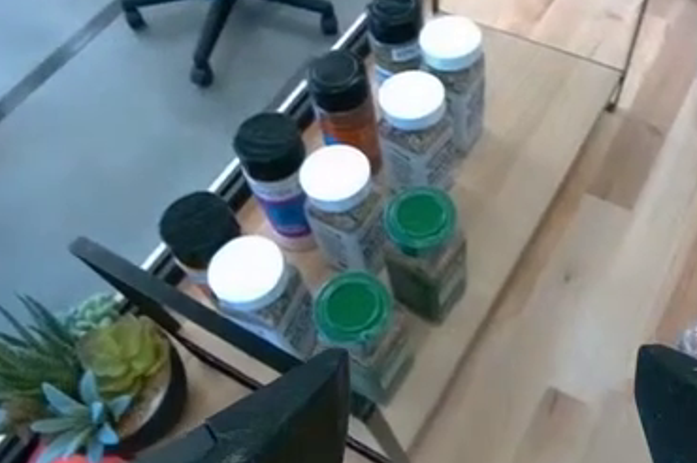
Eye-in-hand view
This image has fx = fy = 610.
Project the centers of the green-capped spice jar @ column 424, row 245 and the potted plant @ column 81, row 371 onto the image's horizontal axis. Which end of the resulting interval, right or left, comes from the green-capped spice jar @ column 424, row 245?
(A) left
(B) right
Answer: B
Does a band rising from the image's bottom edge touch the white-capped jar @ column 451, row 36 before it touches the potted plant?
(A) yes
(B) no
Answer: B
Suppose someone at the camera is told the green-capped spice jar @ column 424, row 245 is leftward of the potted plant. Were they told the truth?
(A) yes
(B) no
Answer: B
